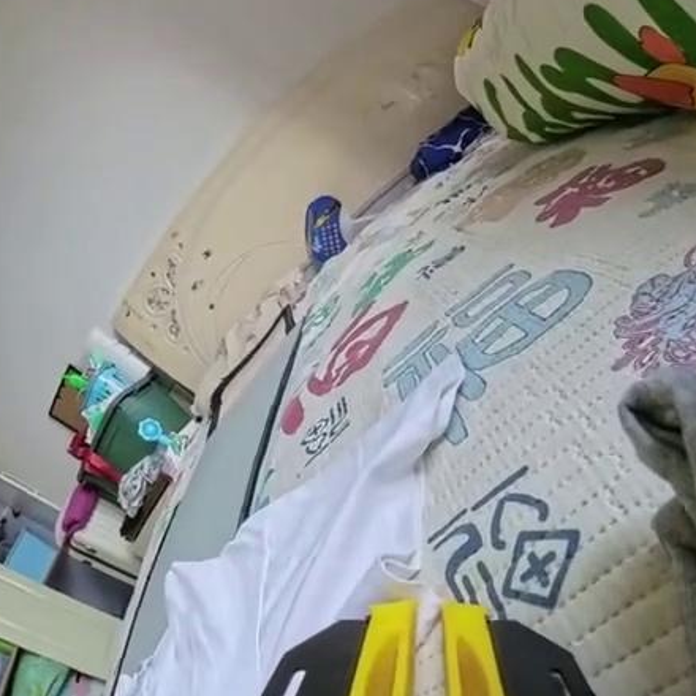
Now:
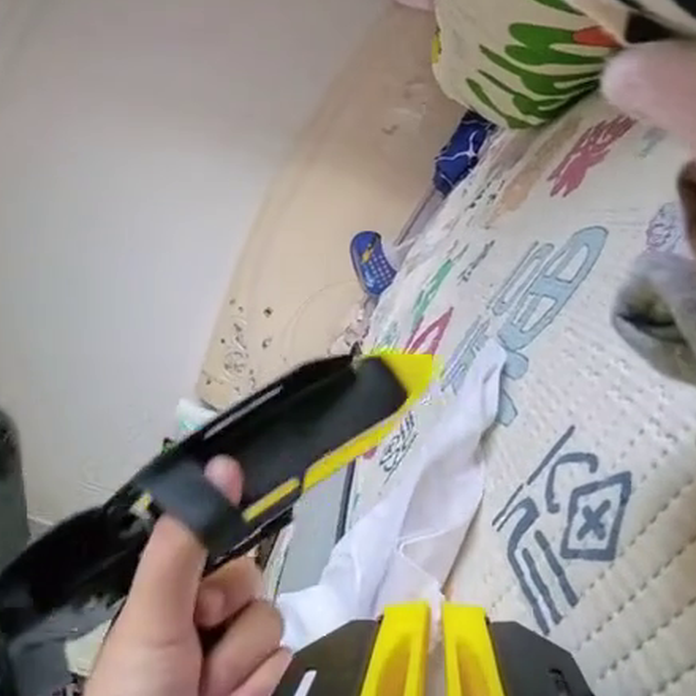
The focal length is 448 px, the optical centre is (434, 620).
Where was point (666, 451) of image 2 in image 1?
[616, 520]
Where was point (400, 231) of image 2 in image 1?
[362, 205]
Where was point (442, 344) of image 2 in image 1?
[390, 336]
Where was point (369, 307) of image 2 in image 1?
[309, 273]
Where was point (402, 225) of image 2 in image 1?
[365, 199]
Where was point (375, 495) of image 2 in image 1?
[293, 476]
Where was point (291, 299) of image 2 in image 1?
[233, 246]
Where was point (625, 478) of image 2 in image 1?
[573, 535]
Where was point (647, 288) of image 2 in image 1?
[667, 398]
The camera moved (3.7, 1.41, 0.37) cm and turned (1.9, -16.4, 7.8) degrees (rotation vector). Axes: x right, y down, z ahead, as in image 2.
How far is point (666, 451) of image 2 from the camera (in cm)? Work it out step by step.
Same point in image 1: (616, 520)
Lens distortion: too large to triangulate
Estimated depth ~ 17.7 cm
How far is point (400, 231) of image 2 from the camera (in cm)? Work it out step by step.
Same point in image 1: (362, 205)
Lens distortion: too large to triangulate
Estimated depth ~ 204.6 cm
